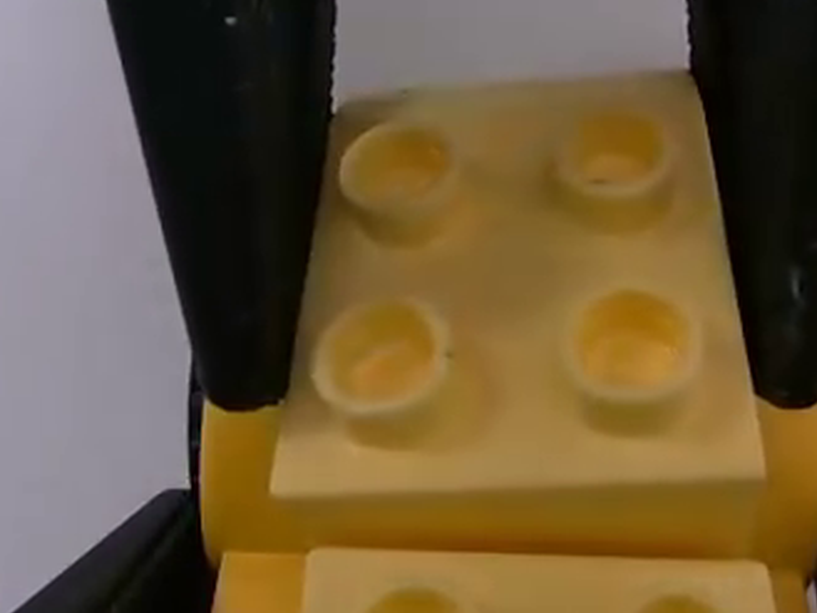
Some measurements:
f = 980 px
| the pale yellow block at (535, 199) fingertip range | 39 mm |
